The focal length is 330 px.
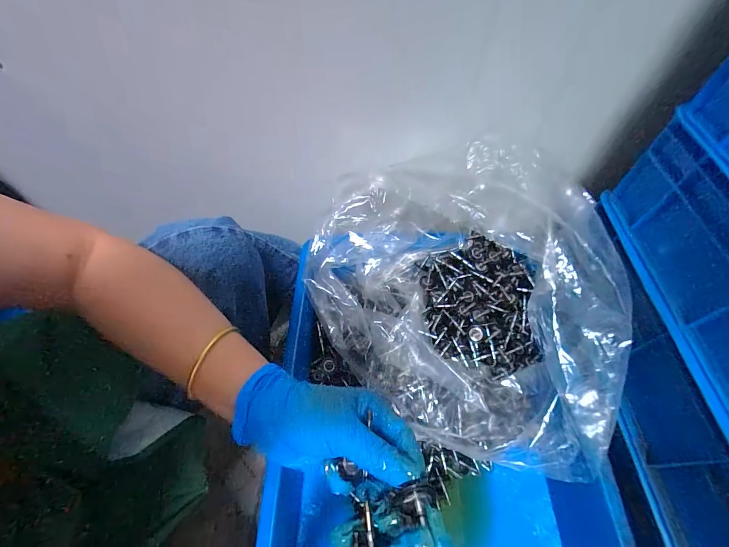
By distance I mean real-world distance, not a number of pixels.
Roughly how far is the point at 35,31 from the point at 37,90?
86mm

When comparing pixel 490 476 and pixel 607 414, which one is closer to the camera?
pixel 607 414

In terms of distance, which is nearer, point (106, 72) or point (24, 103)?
point (106, 72)

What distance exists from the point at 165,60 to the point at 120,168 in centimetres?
23.9

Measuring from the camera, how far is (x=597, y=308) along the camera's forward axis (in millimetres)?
314

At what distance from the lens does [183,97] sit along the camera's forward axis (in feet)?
1.29

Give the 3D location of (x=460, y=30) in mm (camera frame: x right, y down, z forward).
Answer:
(81, -205, 277)

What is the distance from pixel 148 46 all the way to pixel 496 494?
2.190ft

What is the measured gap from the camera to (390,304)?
0.50 m

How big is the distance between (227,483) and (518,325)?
59.7cm

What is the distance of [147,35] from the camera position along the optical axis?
0.32 metres

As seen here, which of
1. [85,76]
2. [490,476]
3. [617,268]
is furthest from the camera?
[490,476]

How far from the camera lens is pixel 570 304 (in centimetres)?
32.8

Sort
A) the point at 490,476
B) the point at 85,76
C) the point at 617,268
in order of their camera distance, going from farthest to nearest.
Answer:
the point at 490,476 → the point at 85,76 → the point at 617,268

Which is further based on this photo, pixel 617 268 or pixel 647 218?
pixel 647 218

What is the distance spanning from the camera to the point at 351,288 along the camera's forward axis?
18.59 inches

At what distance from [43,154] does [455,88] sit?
0.58 meters

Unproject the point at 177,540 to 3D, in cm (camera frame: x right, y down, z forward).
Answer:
(-32.2, 46.1, 56.4)

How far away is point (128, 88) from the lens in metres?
0.39

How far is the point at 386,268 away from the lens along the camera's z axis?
0.51 metres

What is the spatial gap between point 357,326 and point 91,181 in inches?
18.76

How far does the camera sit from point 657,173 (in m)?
0.34

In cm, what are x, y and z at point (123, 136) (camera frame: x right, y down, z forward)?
(-33.7, -19.1, 45.7)
